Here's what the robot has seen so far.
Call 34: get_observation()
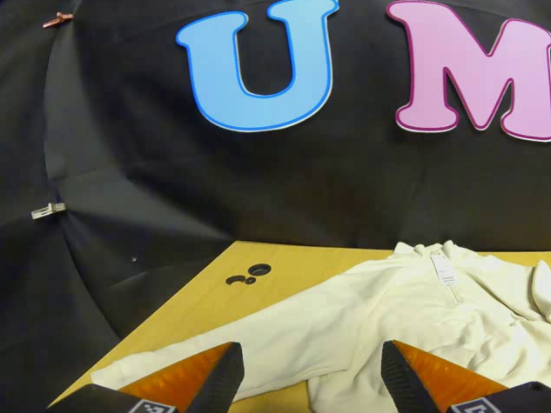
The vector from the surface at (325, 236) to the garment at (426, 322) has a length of 13.4 inches.
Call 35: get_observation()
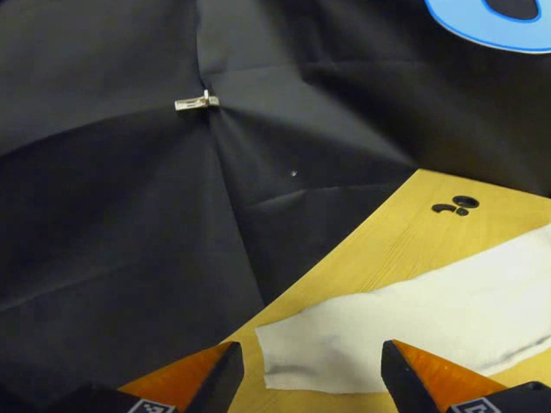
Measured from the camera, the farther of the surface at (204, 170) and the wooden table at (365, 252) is the surface at (204, 170).
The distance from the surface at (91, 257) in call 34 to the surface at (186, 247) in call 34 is 11.4 inches.
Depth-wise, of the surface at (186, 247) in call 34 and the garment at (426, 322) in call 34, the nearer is the garment at (426, 322) in call 34.
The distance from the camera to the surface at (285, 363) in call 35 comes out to 8.9 inches.
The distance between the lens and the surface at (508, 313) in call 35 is 8.2 inches.
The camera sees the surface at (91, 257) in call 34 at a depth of 25.6 inches.
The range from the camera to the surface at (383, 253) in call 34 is 23.7 inches.
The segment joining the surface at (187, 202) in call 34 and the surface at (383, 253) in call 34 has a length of 20.0 inches.
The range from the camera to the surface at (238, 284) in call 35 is 25.6 inches.
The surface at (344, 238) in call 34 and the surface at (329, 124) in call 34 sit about 11.9 inches from each other.
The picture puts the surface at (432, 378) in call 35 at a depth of 3.3 inches.
